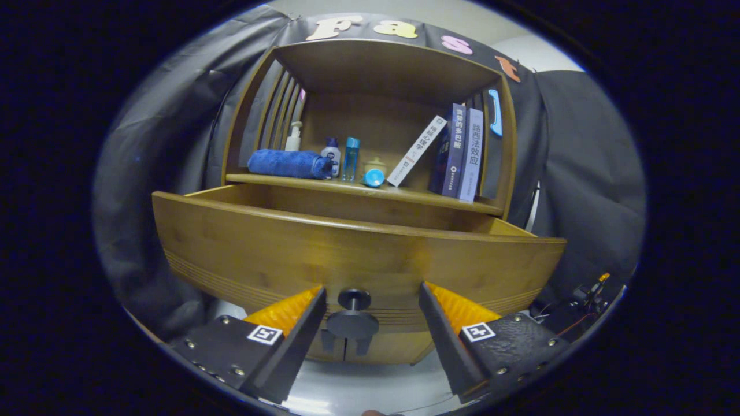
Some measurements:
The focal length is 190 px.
**Question:** For this image, determine the depth of pixel (387, 268). In cm, please. Tell me briefly.
**Answer:** Maybe 14.4 centimeters.

**Question:** Of the two, the rolled blue towel at pixel (286, 163) and the wooden drawer at pixel (347, 249), which one is farther back? Tell me briefly.
**Answer:** The rolled blue towel, I'd say.

**Question:** closer to camera: pixel (444, 261) or pixel (360, 98)? Tell me briefly.
**Answer:** Pixel (444, 261) is closer to the camera.

**Question:** Depth of pixel (475, 294) from the viewer? In cm, please. Tell me briefly.
**Answer:** Its depth is about 16.2 centimeters.

**Question:** Distance to pixel (372, 119) exceeds distance to pixel (388, 267) by how much? In cm, please. Tell me briefly.
**Answer:** About 42.3 centimeters further away.

**Question:** How far are the rolled blue towel at pixel (286, 163) and the wooden drawer at pixel (347, 249) from each other? In cm, please. Tell me briefly.
**Answer:** Close to 27.3 centimeters.

**Question:** What depth does the camera see pixel (400, 101) at? In cm, please. Tell me briefly.
**Answer:** 55.2 centimeters, roughly.

